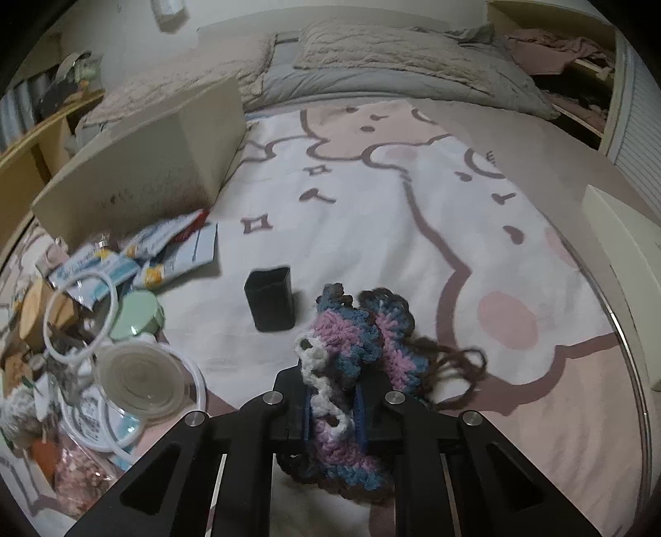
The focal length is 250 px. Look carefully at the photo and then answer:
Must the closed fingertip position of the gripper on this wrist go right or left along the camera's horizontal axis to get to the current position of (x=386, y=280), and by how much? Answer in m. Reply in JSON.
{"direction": "right", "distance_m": 0.034}

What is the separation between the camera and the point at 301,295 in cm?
15.8

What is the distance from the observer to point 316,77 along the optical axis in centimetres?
57.4

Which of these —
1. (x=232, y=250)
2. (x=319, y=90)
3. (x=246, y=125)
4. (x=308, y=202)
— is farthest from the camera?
(x=319, y=90)

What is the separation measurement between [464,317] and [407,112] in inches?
16.23

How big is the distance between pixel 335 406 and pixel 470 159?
12.63 inches

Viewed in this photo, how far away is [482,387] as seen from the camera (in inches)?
4.32

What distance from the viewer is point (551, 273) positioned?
14.8 cm

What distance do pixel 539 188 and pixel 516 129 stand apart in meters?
0.39

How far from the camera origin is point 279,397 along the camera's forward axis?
78mm

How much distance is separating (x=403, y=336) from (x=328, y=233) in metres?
0.11

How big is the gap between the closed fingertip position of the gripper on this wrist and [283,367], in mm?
29

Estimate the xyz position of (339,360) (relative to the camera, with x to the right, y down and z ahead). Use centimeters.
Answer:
(0.3, 2.9, 9.2)

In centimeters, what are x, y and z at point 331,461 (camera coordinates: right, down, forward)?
(0.0, 6.0, 7.2)

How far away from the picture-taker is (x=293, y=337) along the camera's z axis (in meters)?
0.14

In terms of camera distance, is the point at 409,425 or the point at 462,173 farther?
the point at 462,173

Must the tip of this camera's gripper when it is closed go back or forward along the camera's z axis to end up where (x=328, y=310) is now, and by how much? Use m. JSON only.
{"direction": "back", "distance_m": 0.018}

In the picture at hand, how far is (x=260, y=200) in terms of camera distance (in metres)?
0.23

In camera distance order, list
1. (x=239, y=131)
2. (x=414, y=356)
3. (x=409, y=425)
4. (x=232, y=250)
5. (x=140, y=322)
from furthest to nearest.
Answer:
(x=239, y=131), (x=232, y=250), (x=140, y=322), (x=414, y=356), (x=409, y=425)

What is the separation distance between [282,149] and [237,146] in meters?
0.08

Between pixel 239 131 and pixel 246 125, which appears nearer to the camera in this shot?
pixel 239 131

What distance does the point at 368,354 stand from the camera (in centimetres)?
9.6

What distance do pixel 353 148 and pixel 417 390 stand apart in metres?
0.30

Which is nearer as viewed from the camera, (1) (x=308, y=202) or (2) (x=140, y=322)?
(2) (x=140, y=322)

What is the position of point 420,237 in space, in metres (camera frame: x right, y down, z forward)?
(0.067, -0.036, 0.184)

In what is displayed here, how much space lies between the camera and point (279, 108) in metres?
0.59

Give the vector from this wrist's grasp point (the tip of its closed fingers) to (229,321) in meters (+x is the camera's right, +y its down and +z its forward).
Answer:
(-0.065, -0.013, 0.020)
